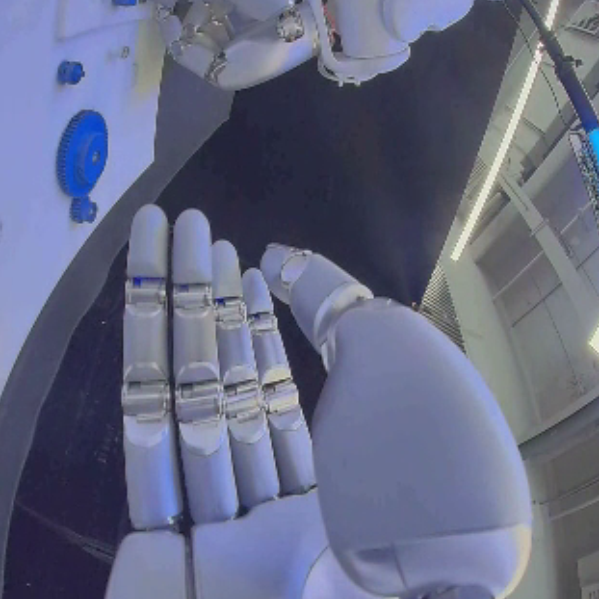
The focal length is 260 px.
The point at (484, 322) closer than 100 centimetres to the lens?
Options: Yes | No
No

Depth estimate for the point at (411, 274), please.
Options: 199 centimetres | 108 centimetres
108 centimetres

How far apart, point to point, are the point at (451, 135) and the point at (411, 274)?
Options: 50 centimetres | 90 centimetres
50 centimetres

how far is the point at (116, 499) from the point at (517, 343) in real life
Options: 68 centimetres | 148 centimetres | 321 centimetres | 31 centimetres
321 centimetres

